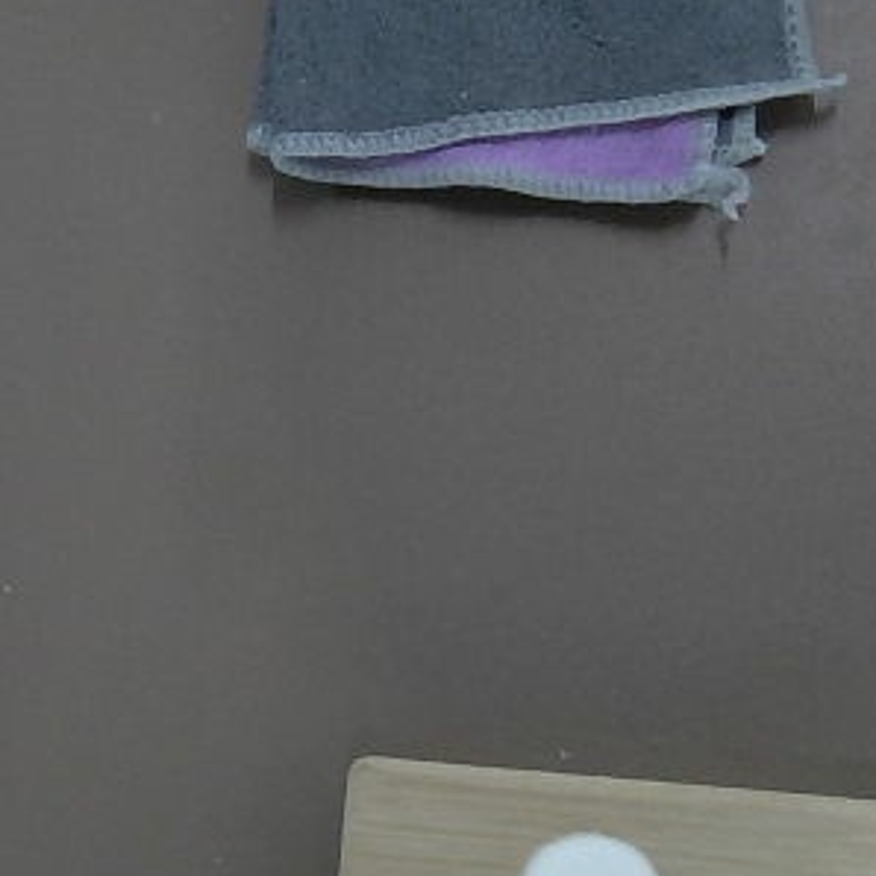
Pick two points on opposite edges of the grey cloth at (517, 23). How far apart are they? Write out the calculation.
True size ≈ 12.8 cm
Edge pixels: (271, 23), (803, 23)
Size in pixels = 803 - 271 = 532 px
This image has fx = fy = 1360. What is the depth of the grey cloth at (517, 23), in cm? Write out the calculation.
Depth = focal length * true size / size in pixels = 1360 * 12.8 / 532 = 32.7 cm
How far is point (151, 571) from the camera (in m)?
0.333
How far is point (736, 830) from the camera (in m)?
0.288
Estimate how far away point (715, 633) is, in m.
0.310
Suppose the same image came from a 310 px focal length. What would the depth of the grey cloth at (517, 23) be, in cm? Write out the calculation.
Depth = focal length * true size / size in pixels = 310 * 12.8 / 532 = 7.5 cm
